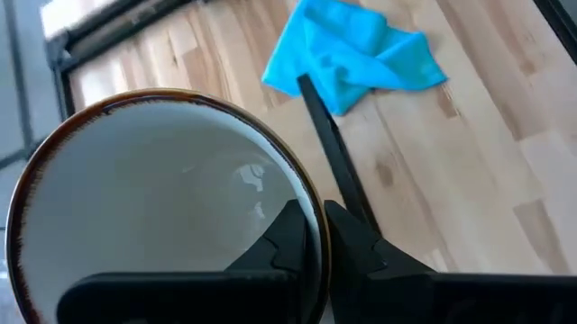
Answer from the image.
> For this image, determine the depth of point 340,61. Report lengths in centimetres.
Its depth is about 39.9 cm.
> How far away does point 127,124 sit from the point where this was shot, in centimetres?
About 10.3 cm from the camera.
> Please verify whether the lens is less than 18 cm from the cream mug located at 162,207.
yes
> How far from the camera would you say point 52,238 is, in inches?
4.3 in, roughly.
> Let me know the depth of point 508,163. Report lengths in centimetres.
Estimated at 34.8 cm.
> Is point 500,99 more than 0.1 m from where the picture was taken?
yes
